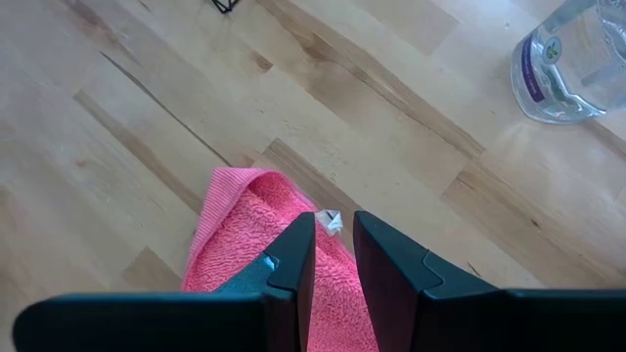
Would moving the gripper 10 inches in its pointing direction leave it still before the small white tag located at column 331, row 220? no
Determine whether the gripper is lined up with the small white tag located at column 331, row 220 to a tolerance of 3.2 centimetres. no
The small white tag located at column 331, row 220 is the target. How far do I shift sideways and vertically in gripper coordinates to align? 0.2 inches to the right / 2.2 inches down
